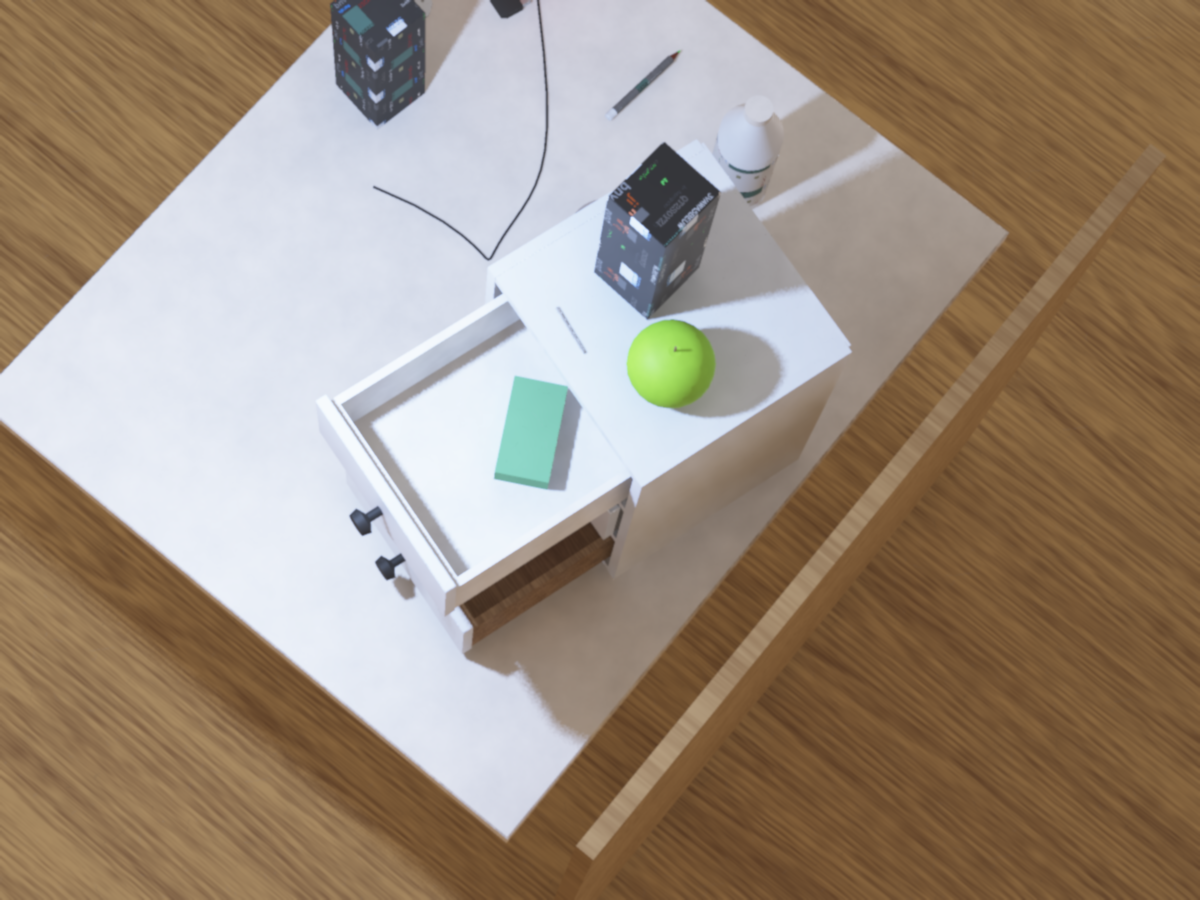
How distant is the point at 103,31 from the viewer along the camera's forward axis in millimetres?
3701

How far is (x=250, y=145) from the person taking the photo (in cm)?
295.2

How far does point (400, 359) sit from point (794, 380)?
0.376 meters

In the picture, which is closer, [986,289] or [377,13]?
[377,13]

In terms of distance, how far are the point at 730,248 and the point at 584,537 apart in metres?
0.422

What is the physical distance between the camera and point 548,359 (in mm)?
2638

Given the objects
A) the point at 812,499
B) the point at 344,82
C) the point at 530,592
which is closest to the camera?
the point at 530,592

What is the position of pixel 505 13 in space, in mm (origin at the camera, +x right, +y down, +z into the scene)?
(-107, -492, 3006)

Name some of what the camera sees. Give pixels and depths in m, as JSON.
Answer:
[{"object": "block", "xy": [530, 432], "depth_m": 2.588}]

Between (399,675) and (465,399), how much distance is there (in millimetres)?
345

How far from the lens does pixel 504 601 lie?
107.32 inches

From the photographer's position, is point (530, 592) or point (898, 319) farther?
point (898, 319)

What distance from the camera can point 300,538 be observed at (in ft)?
9.287

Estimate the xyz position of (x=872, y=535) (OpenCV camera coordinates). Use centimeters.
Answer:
(29.6, 9.3, 289.0)

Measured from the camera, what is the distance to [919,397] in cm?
362.9

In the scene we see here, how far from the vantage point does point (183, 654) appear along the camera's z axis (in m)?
3.464

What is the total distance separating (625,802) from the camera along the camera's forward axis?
242.1cm

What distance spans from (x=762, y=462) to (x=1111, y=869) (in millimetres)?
1005
